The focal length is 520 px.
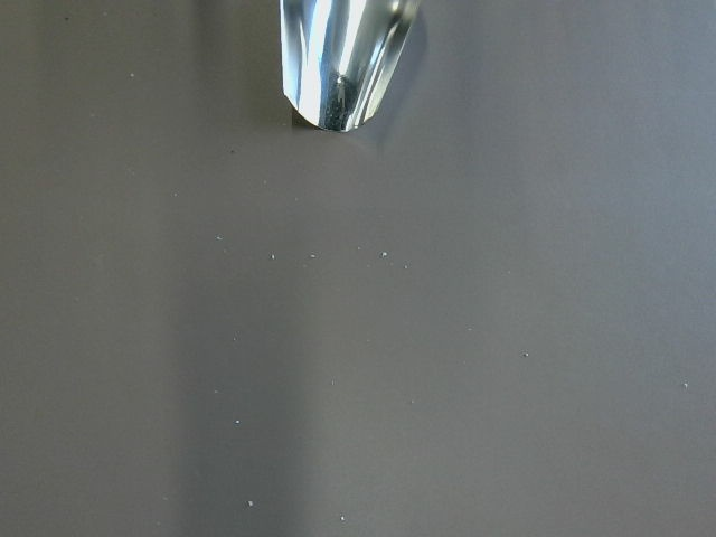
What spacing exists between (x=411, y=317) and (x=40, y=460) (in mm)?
291

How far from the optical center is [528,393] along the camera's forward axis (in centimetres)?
36.1

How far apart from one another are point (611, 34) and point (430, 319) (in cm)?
24.2

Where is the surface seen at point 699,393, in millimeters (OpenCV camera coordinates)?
(234, 87, 354)

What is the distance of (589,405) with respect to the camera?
1.175 ft

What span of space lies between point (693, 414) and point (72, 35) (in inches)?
20.84

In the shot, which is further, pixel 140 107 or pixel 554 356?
pixel 140 107

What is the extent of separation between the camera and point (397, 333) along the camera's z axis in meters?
0.368

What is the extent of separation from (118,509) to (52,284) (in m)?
0.172

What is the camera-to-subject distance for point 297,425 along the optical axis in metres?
0.369

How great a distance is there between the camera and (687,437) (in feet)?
1.159

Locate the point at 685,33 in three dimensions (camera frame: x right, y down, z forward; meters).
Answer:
(0.232, -0.167, 0.366)

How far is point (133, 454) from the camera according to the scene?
14.75 inches

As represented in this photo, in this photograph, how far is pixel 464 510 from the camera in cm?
35.9

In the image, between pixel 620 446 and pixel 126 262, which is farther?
pixel 126 262

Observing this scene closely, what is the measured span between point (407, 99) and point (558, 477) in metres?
0.287

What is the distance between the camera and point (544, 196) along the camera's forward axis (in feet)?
1.203

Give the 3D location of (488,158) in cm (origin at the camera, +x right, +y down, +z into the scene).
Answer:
(9.2, -7.8, 37.0)

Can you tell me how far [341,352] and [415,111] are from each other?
0.182 metres

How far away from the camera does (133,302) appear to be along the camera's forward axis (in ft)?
1.248
